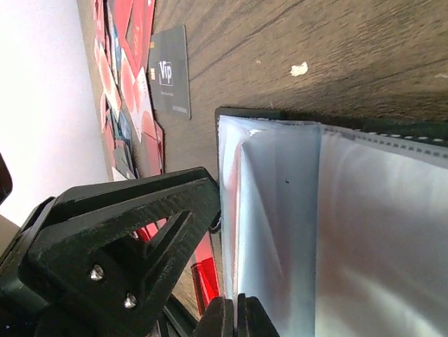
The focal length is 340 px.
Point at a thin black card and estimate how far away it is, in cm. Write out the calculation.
Location: (168, 64)
Edge pixels: (165, 31), (170, 112)
Size in pixels = √((170 - 165)² + (112 - 31)²) = 81 px
True size ≈ 5.2 cm
Depth = focal length × true size / size in pixels = 340 × 5.2 / 81 = 21.8 cm
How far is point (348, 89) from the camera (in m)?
0.093
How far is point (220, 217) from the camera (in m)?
0.166
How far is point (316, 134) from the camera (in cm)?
10.2
